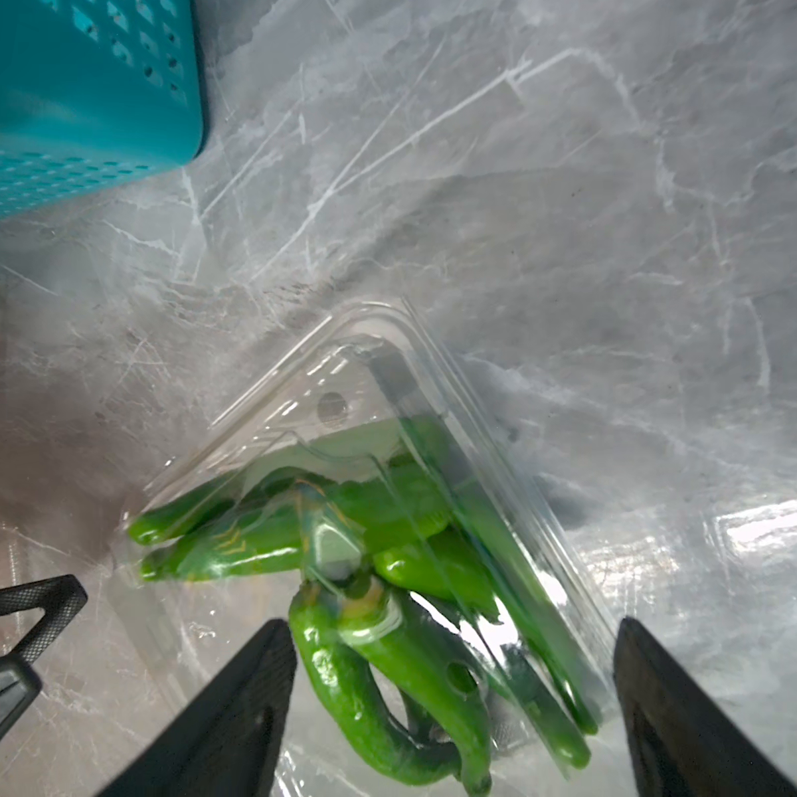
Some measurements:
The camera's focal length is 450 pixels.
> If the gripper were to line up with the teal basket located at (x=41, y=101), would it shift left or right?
left
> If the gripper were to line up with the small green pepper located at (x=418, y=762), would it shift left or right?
left
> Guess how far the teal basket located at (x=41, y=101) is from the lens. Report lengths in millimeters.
132
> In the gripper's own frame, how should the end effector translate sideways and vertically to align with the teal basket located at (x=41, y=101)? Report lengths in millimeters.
left: 122 / up: 100
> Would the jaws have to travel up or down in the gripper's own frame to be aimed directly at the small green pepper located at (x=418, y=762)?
down
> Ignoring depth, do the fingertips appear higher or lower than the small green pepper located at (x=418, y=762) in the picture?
higher
